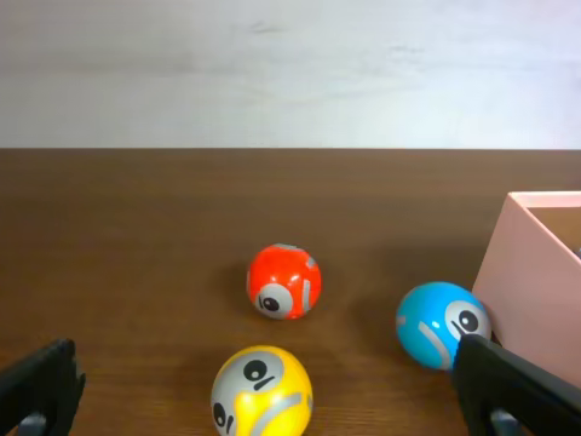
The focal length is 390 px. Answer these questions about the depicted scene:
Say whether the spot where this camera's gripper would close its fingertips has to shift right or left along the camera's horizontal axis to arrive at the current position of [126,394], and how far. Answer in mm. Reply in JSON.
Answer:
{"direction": "left", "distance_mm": 106}

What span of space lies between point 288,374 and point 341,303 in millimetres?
134

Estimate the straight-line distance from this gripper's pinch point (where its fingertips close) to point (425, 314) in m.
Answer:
0.192

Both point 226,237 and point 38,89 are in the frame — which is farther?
point 38,89

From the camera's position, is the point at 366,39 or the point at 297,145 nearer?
the point at 366,39

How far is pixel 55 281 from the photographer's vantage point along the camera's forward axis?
13.86 inches

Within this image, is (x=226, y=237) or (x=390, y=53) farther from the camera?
(x=390, y=53)

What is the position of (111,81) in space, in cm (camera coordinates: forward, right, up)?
(56.4, -26.3, 20.1)

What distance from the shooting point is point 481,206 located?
0.475 meters

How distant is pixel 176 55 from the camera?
0.546 meters

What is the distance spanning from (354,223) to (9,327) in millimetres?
338

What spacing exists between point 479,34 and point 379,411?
1.654 ft

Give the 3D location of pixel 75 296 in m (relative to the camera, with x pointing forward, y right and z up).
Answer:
(0.336, -0.190, -0.069)

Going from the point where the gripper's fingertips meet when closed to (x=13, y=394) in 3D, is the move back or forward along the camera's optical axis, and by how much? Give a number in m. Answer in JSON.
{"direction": "back", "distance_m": 0.027}

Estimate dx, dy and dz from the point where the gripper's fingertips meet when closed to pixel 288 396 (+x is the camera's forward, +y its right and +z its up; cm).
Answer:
(10.9, 0.4, -5.9)

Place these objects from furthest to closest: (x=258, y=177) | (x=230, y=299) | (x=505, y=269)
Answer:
(x=258, y=177) → (x=230, y=299) → (x=505, y=269)

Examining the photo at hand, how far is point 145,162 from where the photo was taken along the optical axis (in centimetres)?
56.9

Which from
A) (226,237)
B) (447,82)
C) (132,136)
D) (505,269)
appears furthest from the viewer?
(132,136)

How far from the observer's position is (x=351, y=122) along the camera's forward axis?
59.9cm

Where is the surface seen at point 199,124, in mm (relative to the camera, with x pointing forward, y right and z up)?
(599, -141, 144)

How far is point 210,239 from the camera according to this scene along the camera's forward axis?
1.352 feet

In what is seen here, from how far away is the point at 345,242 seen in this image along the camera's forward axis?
16.21 inches

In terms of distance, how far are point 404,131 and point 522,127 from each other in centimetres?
17.5

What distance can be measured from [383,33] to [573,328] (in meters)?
0.439

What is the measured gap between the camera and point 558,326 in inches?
9.29

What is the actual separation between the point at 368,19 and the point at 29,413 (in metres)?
0.564

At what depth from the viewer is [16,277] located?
354mm
